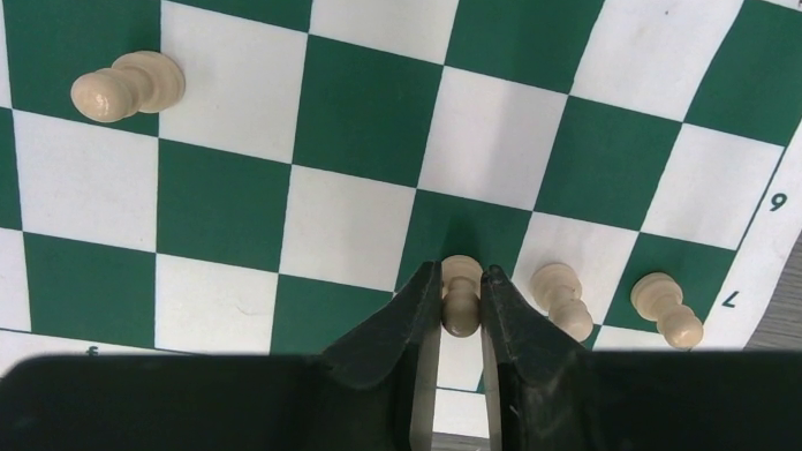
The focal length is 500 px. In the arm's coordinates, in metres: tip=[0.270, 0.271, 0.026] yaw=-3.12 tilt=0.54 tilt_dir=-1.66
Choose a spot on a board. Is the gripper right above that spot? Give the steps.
Board: pixel (520, 99)
Where the gripper would land: (458, 275)
Error right in the image ≈ 0.018 m
Error up in the image ≈ 0.051 m
Image right, in the arm's axes = (cos(yaw), sin(yaw)) = (cos(-3.12), sin(-3.12)) = (-1.000, -0.022)
Image up, in the arm's axes = (-sin(yaw), cos(yaw)) = (0.022, -1.000)
Move = error right × image right + error up × image up = 0.018 × (-1.000, -0.022) + 0.051 × (0.022, -1.000) = (-0.017, -0.051) m
Goal = tip + move = (0.270, 0.271) + (-0.017, -0.051) = (0.253, 0.220) m
Distance to move = √((-0.017)² + (-0.051)²) = 0.054 m
Lined up (within 0.02 m)? 0.054 ≥ 0.02, so no
